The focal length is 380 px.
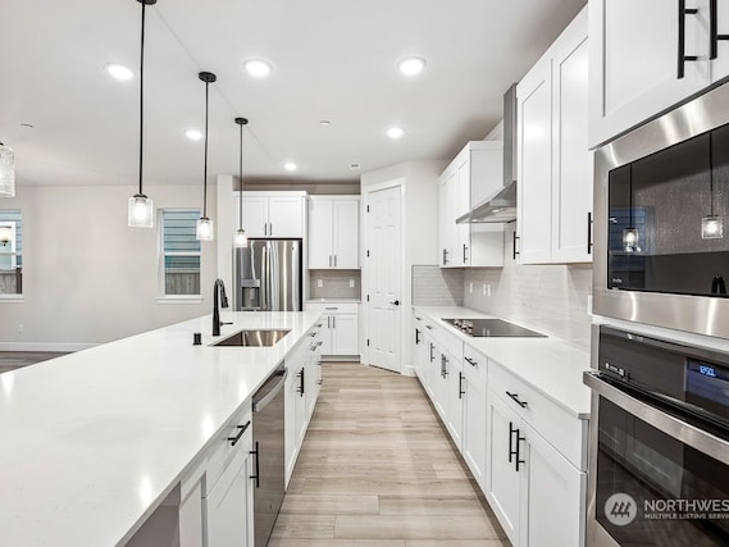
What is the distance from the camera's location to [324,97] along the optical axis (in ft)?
10.1

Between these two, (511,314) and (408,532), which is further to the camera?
(511,314)

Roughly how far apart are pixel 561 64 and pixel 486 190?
5.41ft

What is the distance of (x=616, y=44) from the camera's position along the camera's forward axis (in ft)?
3.54

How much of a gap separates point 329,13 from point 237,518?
2394mm

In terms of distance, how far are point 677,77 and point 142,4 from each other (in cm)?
229

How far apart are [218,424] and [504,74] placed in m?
2.84

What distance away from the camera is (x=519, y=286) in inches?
128

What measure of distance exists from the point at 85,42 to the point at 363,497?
3247mm

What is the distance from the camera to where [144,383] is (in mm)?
1496

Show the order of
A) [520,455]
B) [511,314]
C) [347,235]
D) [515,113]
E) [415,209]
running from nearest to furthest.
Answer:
[520,455], [515,113], [511,314], [415,209], [347,235]

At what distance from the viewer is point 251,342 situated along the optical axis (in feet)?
9.82

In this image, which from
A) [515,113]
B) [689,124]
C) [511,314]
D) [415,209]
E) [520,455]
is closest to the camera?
[689,124]

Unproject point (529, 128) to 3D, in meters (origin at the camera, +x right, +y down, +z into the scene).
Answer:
(0.91, -0.80, 2.15)

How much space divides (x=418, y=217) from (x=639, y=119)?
4.00m

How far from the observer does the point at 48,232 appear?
638 cm

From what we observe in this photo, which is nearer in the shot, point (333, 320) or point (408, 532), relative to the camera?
point (408, 532)

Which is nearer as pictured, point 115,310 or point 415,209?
point 415,209

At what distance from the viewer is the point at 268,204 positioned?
5.61 m

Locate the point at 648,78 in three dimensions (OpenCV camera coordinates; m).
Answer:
(0.68, -0.47, 0.95)

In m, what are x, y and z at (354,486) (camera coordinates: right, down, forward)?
(-0.07, 1.36, 2.45)

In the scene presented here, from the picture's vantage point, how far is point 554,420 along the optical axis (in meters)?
1.37

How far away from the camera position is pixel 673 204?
86 centimetres
